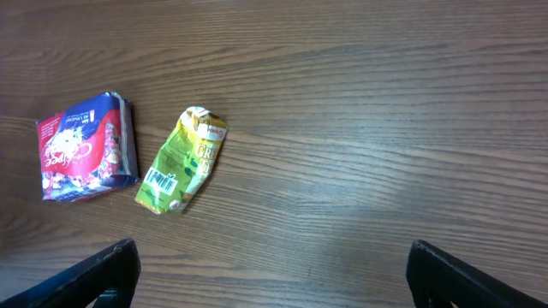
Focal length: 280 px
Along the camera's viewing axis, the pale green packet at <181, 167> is 33.3 centimeters out.
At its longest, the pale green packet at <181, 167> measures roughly 13.1 centimeters.
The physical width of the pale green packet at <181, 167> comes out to 6.4 centimeters.
